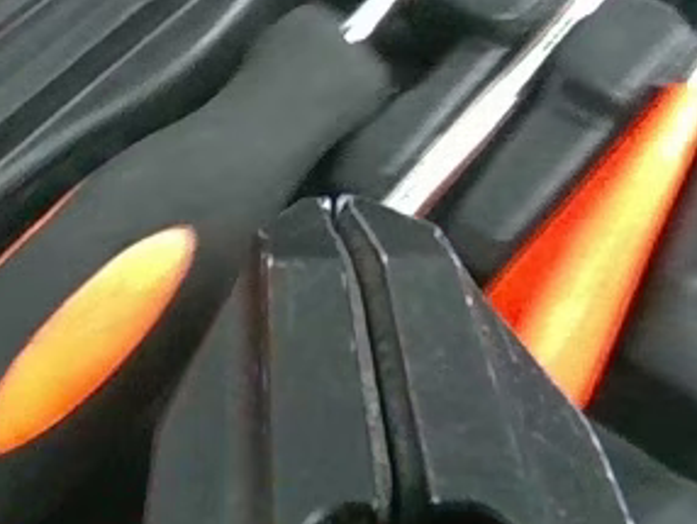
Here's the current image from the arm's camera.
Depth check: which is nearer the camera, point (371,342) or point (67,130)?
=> Point (371,342) is nearer the lens.
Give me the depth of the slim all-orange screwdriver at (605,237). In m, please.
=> 0.113 m from the camera.
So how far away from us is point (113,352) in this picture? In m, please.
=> Point (113,352) sits about 0.099 m away.
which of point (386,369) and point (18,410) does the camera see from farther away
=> That would be point (18,410).
